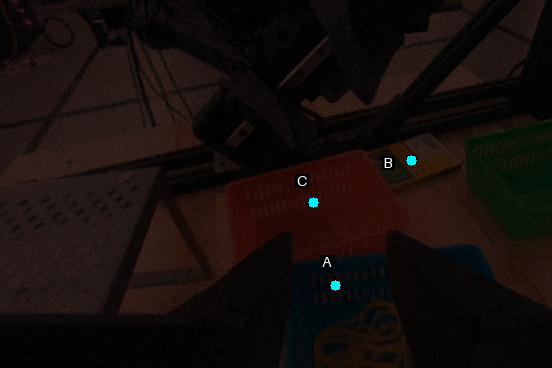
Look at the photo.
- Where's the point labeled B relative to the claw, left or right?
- Right.
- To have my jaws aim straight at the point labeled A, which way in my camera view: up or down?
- Down.
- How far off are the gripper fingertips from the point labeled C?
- 27.3 centimetres.
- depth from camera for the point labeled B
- 41.5 centimetres.
